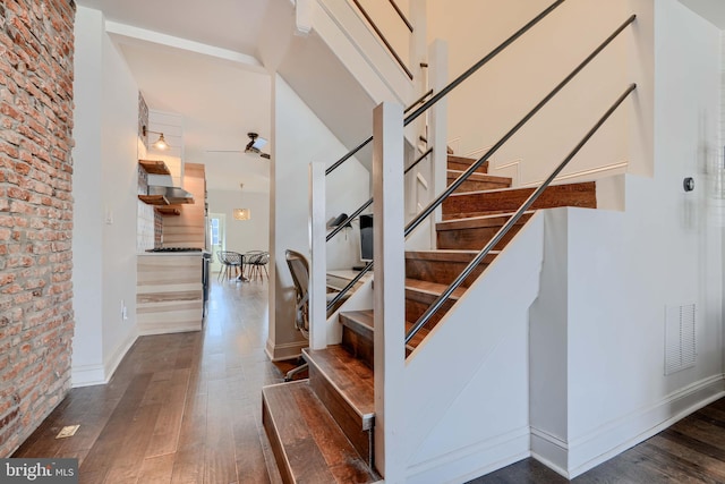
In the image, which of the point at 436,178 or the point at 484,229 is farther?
the point at 436,178

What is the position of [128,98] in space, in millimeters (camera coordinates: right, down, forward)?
(-2298, -1413, 3328)

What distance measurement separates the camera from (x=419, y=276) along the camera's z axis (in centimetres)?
211

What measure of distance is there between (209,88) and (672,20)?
13.8ft

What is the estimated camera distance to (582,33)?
2951mm

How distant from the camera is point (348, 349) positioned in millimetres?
1934

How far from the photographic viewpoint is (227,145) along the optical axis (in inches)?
254

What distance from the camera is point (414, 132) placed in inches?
112

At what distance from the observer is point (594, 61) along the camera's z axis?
2.85 meters

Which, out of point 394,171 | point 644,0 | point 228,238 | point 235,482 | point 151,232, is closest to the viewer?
point 394,171

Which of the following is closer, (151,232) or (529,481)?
(529,481)

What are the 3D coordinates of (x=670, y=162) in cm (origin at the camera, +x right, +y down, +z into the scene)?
(175, -45, 193)

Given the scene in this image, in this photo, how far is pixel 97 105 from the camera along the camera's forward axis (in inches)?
97.7

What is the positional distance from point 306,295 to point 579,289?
5.57 feet

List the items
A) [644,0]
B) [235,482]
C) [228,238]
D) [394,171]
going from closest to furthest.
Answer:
1. [394,171]
2. [235,482]
3. [644,0]
4. [228,238]

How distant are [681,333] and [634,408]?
610 mm

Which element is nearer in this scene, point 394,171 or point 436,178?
point 394,171

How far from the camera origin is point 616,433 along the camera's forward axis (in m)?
1.67

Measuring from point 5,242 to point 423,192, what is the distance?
95.8 inches

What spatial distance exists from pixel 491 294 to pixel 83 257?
108 inches

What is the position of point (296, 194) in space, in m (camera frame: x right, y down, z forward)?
(-0.62, -0.45, 3.19)

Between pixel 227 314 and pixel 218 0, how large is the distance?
151 inches

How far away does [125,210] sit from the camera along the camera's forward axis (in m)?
3.19
